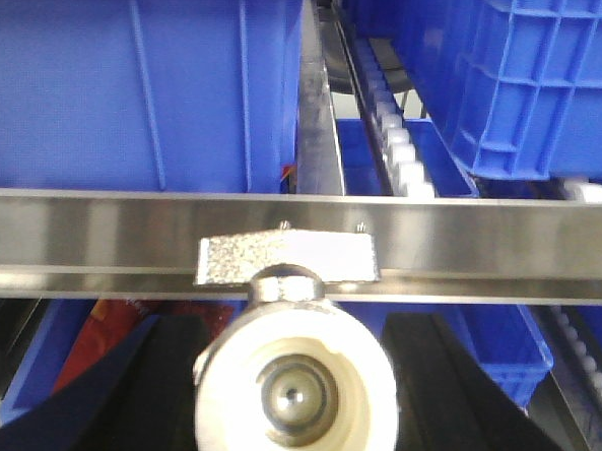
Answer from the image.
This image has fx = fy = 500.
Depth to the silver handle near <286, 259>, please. Around 10.1 centimeters.
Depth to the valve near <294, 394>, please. Around 9.8 centimeters.
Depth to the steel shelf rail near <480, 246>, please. Around 36.8 centimeters.
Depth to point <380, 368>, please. Around 9.3 centimeters.
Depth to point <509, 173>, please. Around 42.3 centimeters.
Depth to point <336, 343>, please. Around 9.7 centimeters.
